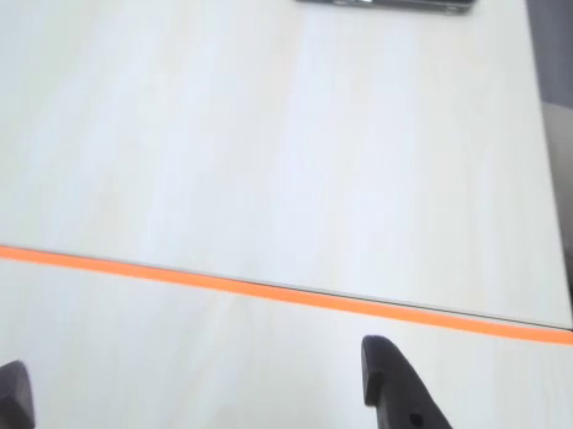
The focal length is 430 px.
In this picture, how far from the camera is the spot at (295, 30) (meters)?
Approximately 0.365 meters.

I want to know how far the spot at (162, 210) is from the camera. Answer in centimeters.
Approximately 29.2 centimeters.

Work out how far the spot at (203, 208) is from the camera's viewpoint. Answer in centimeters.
Approximately 29.5 centimeters.

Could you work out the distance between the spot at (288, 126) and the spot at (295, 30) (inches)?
Approximately 3.9 inches.

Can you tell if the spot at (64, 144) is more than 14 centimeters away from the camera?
Yep.

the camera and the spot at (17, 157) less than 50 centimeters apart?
Yep.

